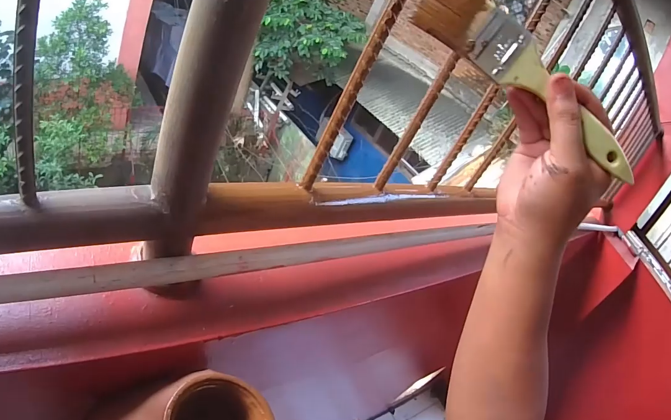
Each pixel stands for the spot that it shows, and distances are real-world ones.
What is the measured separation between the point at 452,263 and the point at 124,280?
0.400 m

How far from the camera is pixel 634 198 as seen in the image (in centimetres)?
141.9

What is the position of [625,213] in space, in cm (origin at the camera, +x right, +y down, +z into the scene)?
(139.9, -2.3, 144.7)

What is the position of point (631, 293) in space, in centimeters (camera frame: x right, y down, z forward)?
(141.8, 34.2, 137.7)

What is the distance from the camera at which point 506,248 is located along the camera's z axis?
264 mm

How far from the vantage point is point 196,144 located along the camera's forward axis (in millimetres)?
243

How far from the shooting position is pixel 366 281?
42.2cm

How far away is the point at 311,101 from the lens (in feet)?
24.142

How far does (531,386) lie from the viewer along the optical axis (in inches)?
10.81

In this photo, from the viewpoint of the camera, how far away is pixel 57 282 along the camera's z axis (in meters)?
0.223

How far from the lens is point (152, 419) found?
0.252m

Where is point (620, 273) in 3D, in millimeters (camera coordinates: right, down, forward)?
(1172, 218, 1221)

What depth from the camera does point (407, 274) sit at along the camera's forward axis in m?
0.458
